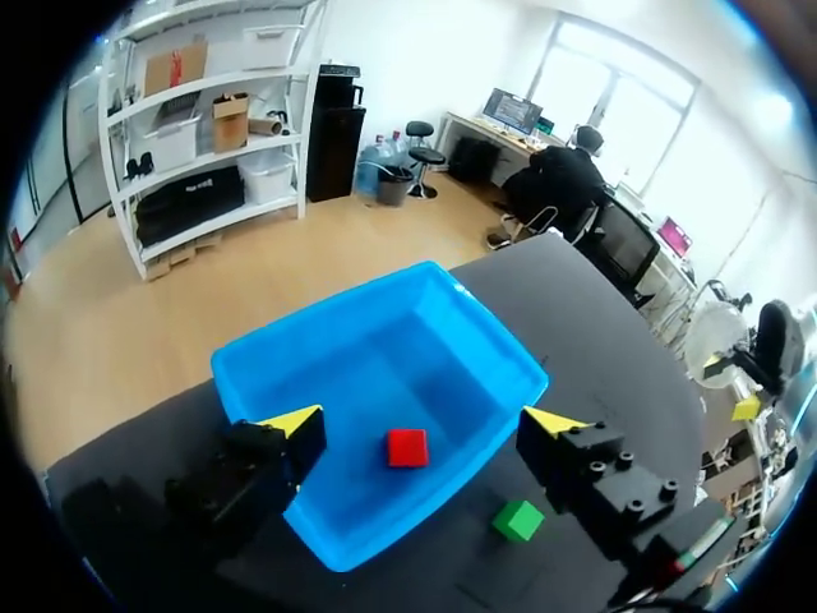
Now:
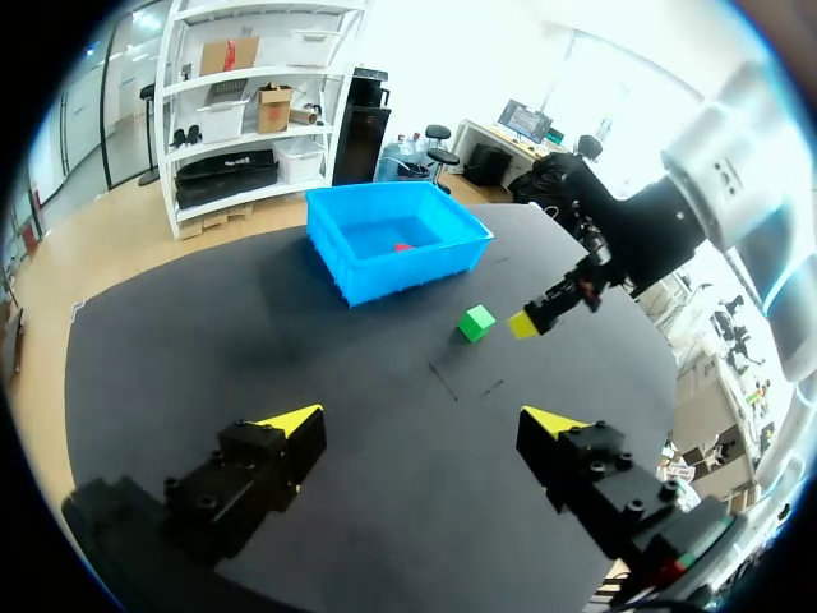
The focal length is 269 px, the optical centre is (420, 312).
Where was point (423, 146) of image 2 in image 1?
[404, 145]
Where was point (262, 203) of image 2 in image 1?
[231, 230]
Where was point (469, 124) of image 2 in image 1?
[452, 117]
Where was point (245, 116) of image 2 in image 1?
[200, 135]
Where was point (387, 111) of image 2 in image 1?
[362, 111]
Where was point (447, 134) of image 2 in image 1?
[429, 131]
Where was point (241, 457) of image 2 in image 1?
on the gripper
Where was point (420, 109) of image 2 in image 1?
[399, 105]
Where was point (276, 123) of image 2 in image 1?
[234, 138]
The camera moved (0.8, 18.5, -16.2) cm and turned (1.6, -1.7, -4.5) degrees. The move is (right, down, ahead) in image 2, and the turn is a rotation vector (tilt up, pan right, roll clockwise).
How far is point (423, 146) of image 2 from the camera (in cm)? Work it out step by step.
In image 1: (404, 145)
Lens distortion: too large to triangulate
Depth ≈ 210.4 cm
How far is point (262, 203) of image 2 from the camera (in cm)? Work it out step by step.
In image 1: (231, 230)
Lens distortion: too large to triangulate
Depth ≈ 152.3 cm
